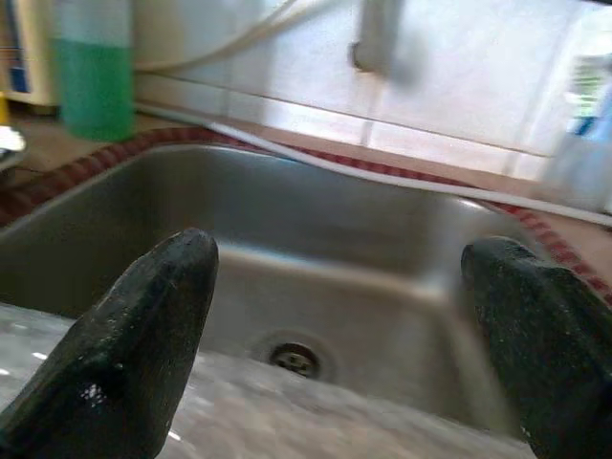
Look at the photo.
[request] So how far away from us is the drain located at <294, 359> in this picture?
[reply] 387 mm
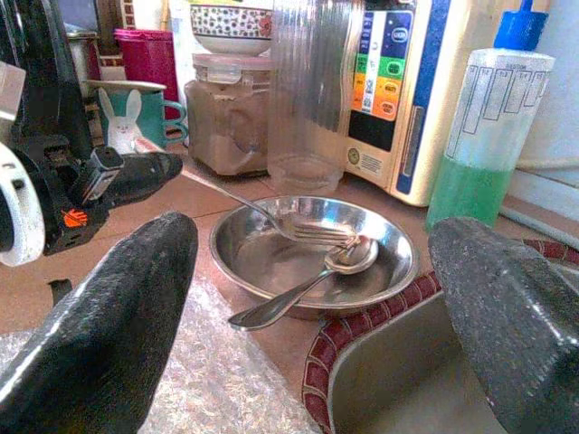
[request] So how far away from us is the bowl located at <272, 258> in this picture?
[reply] 313 mm
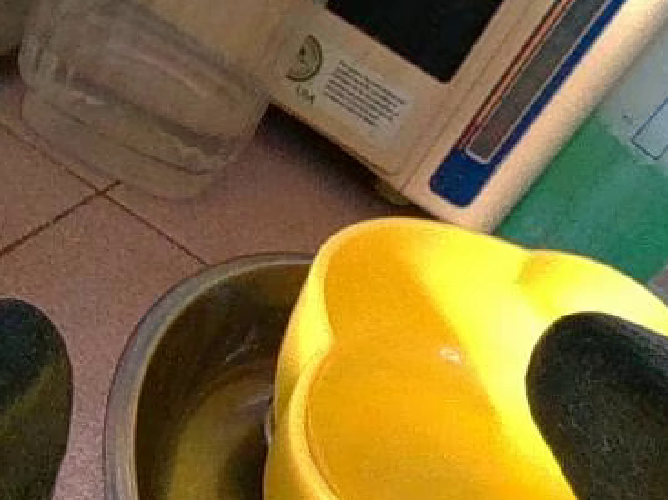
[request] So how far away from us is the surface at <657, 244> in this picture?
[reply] 283 mm
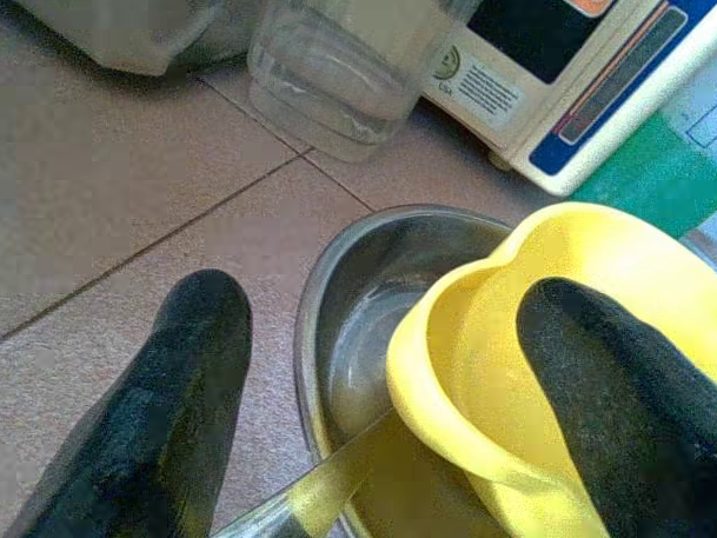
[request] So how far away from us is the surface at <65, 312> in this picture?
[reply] 138 mm
